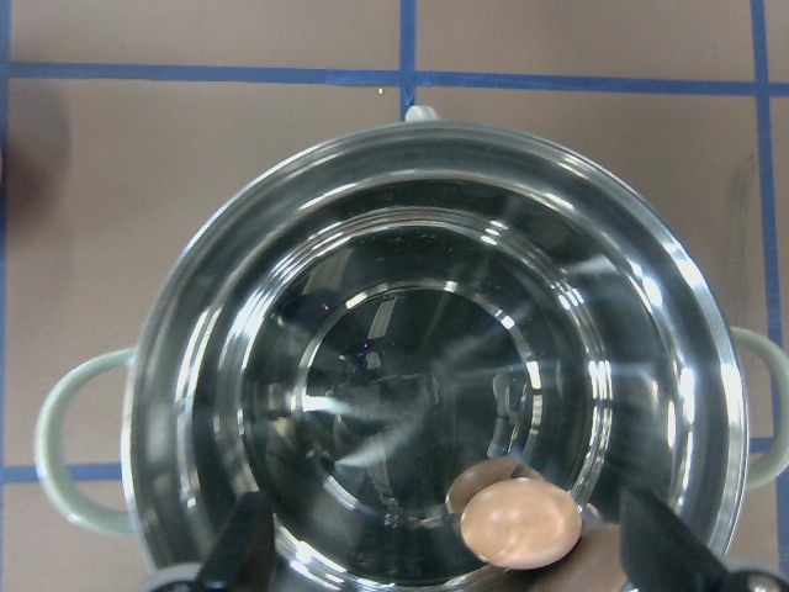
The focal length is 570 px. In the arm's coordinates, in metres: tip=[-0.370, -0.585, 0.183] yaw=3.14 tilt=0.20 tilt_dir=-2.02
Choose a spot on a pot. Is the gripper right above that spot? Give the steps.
Pot: at (428, 299)
Where the gripper would land: (398, 427)
Error right in the picture ≈ 0.016 m
Error up in the picture ≈ 0.068 m
Picture right, in the arm's axes = (cos(yaw), sin(yaw)) = (cos(3.14), sin(3.14)) = (-1.000, 0.002)
Picture up, in the arm's axes = (-sin(yaw), cos(yaw)) = (-0.002, -1.000)
Move = error right × picture right + error up × picture up = 0.016 × (-1.000, 0.002) + 0.068 × (-0.002, -1.000) = (-0.016, -0.068) m
Goal = tip + move = (-0.370, -0.585) + (-0.016, -0.068) = (-0.386, -0.653) m
Distance to move = √((-0.016)² + (-0.068)²) = 0.070 m
Lined up (within 0.02 m)? 0.070 ≥ 0.02, so no
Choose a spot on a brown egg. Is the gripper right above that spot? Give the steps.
Brown egg: at (522, 523)
Where the gripper would land: (398, 427)
Error right in the picture ≈ 0.053 m
Error up in the picture ≈ -0.039 m
Picture right, in the arm's axes = (cos(yaw), sin(yaw)) = (cos(3.14), sin(3.14)) = (-1.000, 0.002)
Picture up, in the arm's axes = (-sin(yaw), cos(yaw)) = (-0.002, -1.000)
Move = error right × picture right + error up × picture up = 0.053 × (-1.000, 0.002) + (-0.039) × (-0.002, -1.000) = (-0.053, 0.039) m
Goal = tip + move = (-0.370, -0.585) + (-0.053, 0.039) = (-0.423, -0.546) m
Distance to move = √((-0.053)² + 0.039²) = 0.066 m
Lined up (within 0.02 m)? 0.066 ≥ 0.02, so no
